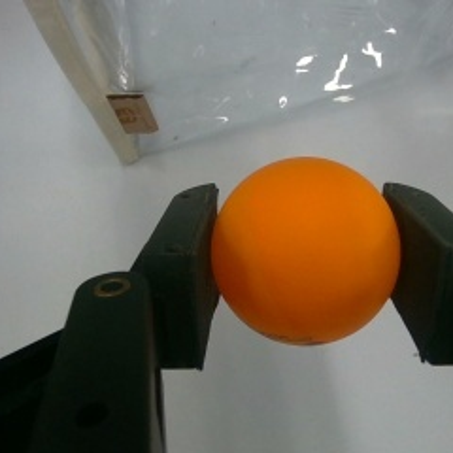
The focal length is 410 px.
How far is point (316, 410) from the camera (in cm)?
21.0
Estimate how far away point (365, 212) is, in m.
0.09
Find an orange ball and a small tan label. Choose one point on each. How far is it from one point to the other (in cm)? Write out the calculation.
Orange ball: at (306, 240), depth ≈ 8.4 cm
Small tan label: at (129, 104), depth ≈ 19.8 cm
Offset in the image plane ≈ 9.8 cm
Depth offset = 19.8 - 8.4 = 11.4 cm
Distance = √(offset in the image plane² + depth offset²) = √(9.8² + 11.4²) = 15.0 cm
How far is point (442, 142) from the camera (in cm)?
22.8
